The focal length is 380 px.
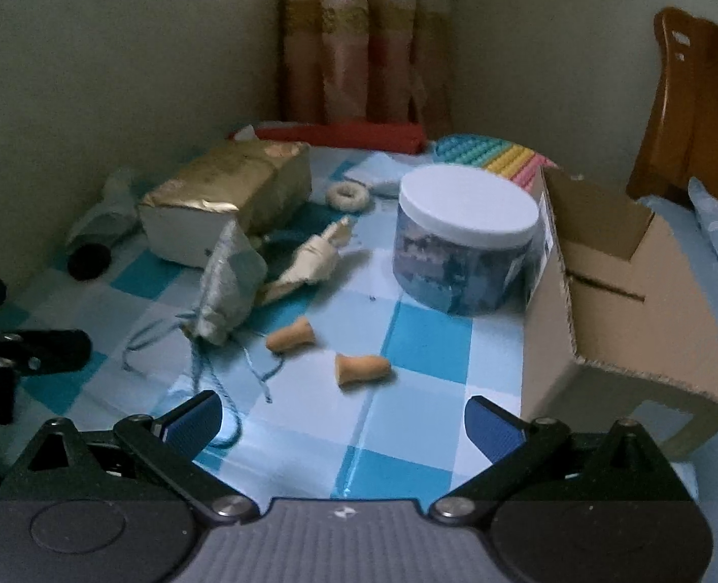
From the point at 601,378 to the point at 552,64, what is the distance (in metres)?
1.101

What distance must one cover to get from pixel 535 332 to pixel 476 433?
9.9 centimetres

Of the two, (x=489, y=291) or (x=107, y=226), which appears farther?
(x=107, y=226)

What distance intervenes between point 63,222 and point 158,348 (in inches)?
8.35

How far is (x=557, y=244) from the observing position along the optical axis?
0.203 m

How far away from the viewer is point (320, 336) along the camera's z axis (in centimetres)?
22.9

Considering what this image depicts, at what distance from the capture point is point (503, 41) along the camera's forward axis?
33.89 inches

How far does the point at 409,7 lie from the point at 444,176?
0.494m

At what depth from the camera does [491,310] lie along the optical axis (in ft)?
0.827

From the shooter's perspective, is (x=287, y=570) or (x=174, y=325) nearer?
(x=287, y=570)

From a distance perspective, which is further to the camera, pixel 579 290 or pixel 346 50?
pixel 346 50

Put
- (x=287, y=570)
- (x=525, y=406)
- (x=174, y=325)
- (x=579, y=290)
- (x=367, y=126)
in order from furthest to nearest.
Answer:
1. (x=367, y=126)
2. (x=579, y=290)
3. (x=174, y=325)
4. (x=525, y=406)
5. (x=287, y=570)

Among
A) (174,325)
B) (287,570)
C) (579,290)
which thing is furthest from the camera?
(579,290)

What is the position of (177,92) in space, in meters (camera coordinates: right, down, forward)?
(-0.230, -0.260, 0.398)

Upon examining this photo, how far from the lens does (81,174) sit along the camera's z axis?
29.6 cm

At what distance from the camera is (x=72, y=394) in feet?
0.583

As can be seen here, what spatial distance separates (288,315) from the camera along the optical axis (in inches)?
9.48

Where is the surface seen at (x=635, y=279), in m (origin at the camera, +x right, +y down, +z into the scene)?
(0.260, -0.015, 0.287)

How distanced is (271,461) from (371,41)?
2.115 ft

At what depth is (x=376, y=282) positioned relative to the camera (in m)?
0.271

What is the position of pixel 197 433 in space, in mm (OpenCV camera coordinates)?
(-54, 47, 111)

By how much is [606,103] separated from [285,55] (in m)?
0.916

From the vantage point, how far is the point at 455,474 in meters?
0.165
